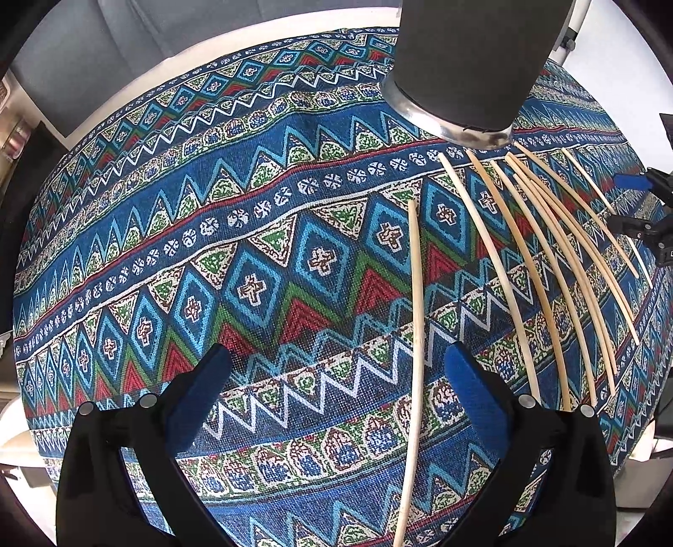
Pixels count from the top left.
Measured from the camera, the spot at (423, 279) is 12 centimeters away.
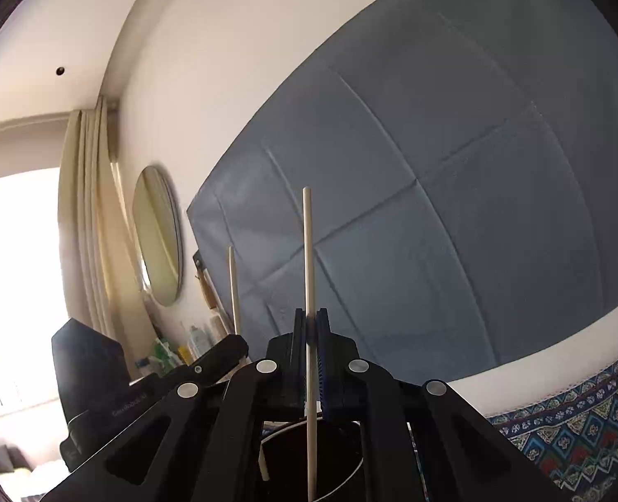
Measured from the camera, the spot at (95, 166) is 100 centimeters away.
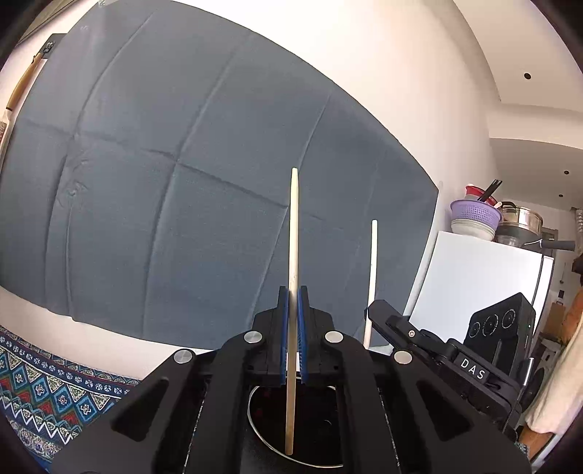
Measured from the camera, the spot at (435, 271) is 73 centimeters away.
